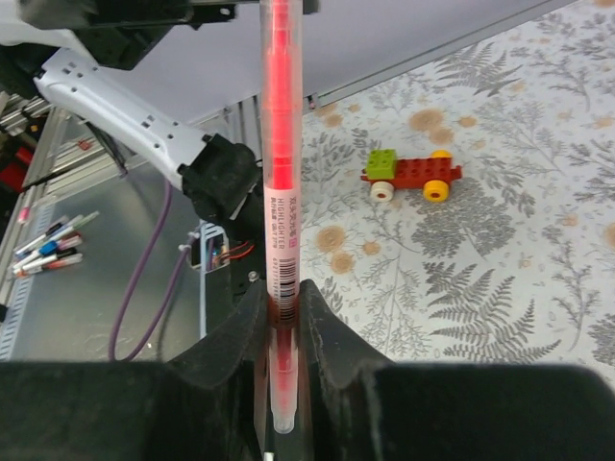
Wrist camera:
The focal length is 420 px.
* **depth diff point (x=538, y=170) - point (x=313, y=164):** -13.0 cm
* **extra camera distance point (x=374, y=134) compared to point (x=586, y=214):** 16.9 cm
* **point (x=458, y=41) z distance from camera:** 67.6 cm
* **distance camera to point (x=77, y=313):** 60.6 cm
